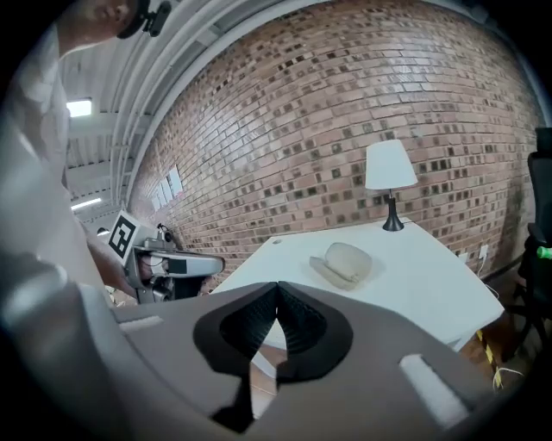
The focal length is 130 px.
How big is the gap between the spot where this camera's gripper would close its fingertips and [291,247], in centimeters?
53.3

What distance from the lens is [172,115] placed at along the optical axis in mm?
958

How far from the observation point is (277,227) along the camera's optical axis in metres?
0.833

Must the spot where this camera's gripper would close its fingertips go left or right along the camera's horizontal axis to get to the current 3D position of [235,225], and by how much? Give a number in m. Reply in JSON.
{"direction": "left", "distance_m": 0.314}

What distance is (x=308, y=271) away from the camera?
412 millimetres

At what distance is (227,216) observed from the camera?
98.8cm

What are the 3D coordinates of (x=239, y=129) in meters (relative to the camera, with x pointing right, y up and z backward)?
(-0.248, 0.581, -0.733)

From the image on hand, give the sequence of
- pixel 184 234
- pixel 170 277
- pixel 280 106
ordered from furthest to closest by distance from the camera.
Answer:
pixel 184 234 → pixel 280 106 → pixel 170 277

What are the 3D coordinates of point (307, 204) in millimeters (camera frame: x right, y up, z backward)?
(166, 80, -711)

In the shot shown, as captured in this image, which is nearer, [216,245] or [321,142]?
[321,142]

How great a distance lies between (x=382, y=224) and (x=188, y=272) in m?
0.741

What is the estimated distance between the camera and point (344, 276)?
291 mm

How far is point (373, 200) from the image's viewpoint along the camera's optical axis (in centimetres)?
56.0

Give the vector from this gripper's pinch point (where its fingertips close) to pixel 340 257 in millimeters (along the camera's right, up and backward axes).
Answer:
(197, -63, -259)

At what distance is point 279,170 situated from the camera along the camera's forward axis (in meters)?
0.715

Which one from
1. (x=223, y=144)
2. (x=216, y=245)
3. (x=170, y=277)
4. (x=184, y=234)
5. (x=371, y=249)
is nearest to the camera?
(x=170, y=277)

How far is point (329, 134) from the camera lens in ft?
1.826

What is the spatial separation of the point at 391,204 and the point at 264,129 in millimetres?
758

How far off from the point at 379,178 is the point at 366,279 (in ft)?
1.160

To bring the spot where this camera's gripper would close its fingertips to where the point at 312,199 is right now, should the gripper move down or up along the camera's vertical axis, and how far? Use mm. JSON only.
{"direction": "up", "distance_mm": 159}

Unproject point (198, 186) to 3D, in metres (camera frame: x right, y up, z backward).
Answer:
(-0.695, 0.287, -1.034)

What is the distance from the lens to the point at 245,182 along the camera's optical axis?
83.1 centimetres

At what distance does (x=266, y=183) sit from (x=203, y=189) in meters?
0.627

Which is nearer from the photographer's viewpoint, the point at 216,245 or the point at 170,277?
the point at 170,277

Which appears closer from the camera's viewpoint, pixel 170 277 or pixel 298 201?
pixel 170 277

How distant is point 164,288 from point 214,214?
967mm

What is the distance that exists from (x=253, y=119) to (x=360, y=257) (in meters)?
0.887
